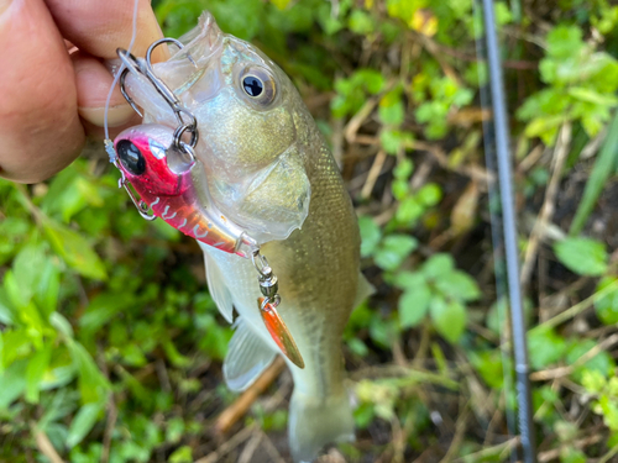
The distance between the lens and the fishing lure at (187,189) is 104 millimetres.
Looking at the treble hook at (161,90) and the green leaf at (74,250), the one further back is the green leaf.
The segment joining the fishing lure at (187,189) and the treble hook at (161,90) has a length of 20 millimetres.
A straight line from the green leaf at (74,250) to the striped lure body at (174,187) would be 132 millimetres long.
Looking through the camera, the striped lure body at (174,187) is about 102 millimetres away.
